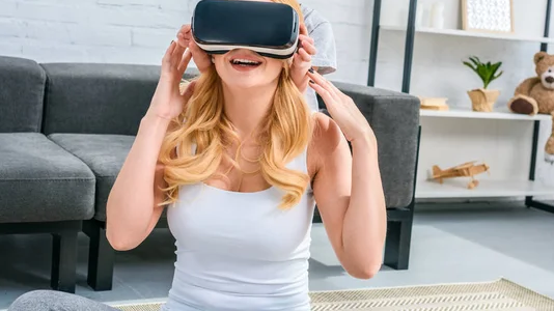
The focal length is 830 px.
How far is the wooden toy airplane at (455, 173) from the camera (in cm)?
392.4
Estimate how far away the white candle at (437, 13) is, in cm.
373.4
